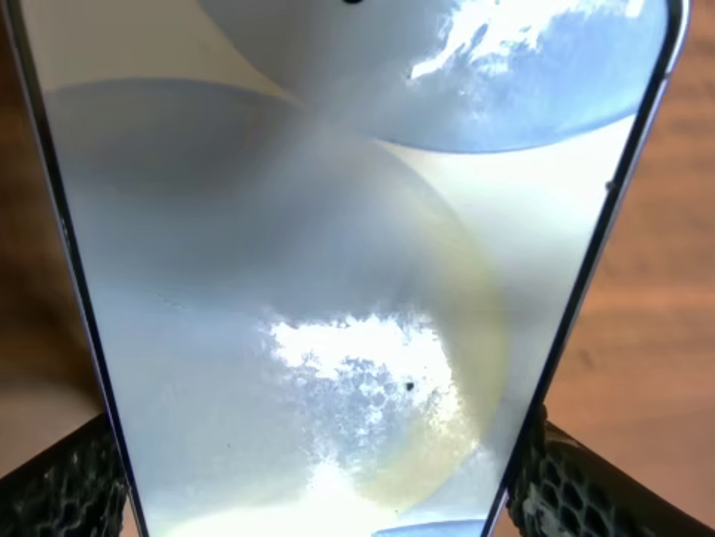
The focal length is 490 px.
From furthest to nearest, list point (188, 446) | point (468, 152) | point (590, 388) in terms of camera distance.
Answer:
point (590, 388)
point (188, 446)
point (468, 152)

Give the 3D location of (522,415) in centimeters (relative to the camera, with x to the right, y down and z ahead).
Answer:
(2.8, 2.5, 8.5)

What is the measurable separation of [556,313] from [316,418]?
0.135 ft

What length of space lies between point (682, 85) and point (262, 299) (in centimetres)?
8.3

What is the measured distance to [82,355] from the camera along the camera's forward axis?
8.5 centimetres

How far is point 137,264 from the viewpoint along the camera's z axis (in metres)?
0.063

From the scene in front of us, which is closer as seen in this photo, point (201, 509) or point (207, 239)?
point (207, 239)

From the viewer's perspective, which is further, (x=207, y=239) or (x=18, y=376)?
(x=18, y=376)

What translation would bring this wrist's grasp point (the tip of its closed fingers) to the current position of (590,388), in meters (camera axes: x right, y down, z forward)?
(0.071, -0.001, 0.043)

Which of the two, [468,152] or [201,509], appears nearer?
[468,152]

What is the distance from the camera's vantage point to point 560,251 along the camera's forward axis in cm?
6.9

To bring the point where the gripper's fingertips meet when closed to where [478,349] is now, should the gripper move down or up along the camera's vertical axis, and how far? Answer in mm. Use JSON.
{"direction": "up", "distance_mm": 21}

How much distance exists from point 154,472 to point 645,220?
110 mm

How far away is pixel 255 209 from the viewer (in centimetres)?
6.1

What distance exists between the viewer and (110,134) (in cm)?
5.5

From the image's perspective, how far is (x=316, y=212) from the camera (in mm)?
62

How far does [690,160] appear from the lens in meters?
0.100

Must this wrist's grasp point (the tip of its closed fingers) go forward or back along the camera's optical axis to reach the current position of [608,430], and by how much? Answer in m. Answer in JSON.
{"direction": "forward", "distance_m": 0.061}

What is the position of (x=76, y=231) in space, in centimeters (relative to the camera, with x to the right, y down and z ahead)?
(-3.6, -0.5, 6.0)

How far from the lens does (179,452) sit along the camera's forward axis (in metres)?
0.081

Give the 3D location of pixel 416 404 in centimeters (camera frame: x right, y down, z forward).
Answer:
(1.0, 2.3, 8.1)

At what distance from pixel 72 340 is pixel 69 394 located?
0.53 inches

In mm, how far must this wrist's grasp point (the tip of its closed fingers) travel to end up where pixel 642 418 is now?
116

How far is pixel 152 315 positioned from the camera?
6.7cm

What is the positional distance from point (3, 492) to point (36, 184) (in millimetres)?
42

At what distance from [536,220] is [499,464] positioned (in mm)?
50

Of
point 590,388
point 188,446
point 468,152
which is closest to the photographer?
point 468,152
